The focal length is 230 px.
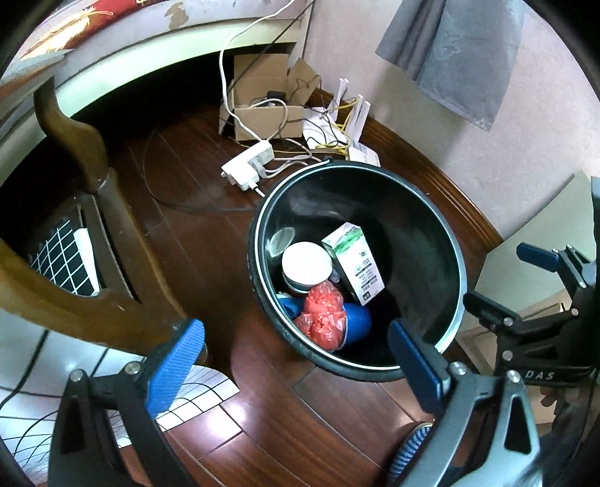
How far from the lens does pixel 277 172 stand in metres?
0.554

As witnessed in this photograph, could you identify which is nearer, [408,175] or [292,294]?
[292,294]

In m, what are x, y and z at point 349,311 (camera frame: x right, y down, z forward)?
(0.087, 0.087, 0.344)

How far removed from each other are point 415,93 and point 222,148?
1.932ft

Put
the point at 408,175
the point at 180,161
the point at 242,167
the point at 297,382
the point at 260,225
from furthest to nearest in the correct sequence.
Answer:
the point at 408,175 > the point at 180,161 > the point at 242,167 > the point at 297,382 > the point at 260,225

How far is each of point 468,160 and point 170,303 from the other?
78.0cm

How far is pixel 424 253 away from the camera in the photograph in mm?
276

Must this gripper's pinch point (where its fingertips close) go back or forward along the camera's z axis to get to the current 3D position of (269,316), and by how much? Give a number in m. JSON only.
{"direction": "forward", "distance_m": 0.041}

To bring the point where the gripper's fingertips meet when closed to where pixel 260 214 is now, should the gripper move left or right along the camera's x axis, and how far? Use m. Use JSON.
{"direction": "left", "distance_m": 0.030}

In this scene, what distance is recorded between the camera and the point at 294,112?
0.554 m

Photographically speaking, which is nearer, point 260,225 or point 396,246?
point 260,225

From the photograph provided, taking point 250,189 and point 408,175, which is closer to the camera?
point 250,189

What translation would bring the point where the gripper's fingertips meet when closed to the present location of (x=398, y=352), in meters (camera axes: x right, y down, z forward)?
(0.049, 0.011, -0.038)

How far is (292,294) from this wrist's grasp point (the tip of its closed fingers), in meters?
0.236

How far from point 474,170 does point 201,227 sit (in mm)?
742

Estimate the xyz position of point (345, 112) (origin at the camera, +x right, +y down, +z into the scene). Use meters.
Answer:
(0.180, -0.496, 0.672)

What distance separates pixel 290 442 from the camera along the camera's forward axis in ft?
1.013

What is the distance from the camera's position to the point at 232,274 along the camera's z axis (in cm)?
43.5

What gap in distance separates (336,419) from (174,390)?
0.380m

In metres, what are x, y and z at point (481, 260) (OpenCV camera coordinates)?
(0.579, 0.015, 0.529)

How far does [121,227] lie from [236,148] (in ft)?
1.276

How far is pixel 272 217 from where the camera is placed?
0.749ft

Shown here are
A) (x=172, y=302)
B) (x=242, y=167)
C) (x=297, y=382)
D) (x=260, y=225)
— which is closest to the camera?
(x=260, y=225)

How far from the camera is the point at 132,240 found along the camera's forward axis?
13.22 inches

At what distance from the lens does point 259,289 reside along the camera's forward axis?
177 millimetres

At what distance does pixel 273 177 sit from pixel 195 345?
1.667 ft

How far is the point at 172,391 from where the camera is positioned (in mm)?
72
